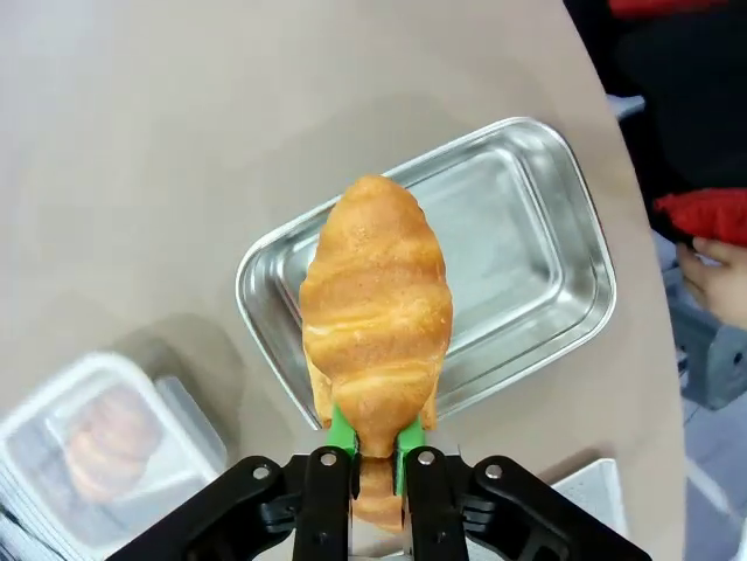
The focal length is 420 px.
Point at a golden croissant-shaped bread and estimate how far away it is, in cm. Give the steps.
Pixel: (376, 310)
Endpoints: (305, 354), (445, 354)
Size in the image = 445 - 305 = 140 px
Real size ~ 4.1 cm
Distance = focal length * real size / size in the image = 420 * 4.1 / 140 = 12.3 cm
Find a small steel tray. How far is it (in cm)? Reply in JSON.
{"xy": [526, 234], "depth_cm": 24.7}
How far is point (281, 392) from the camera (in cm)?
27.3
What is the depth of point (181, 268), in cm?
25.1
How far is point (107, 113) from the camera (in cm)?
22.4
